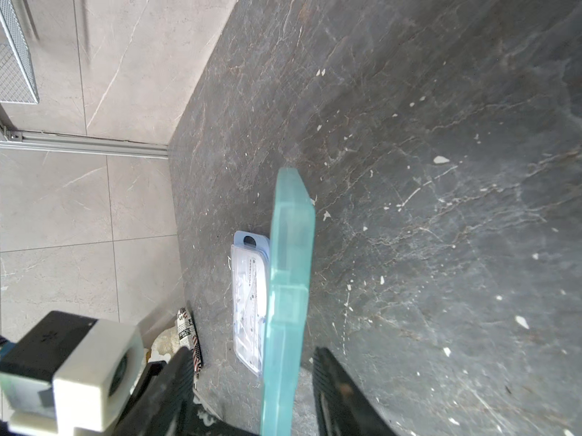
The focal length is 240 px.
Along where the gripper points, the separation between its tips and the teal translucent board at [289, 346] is 0.013 m.
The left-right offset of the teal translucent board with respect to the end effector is 0.015 m to the right.
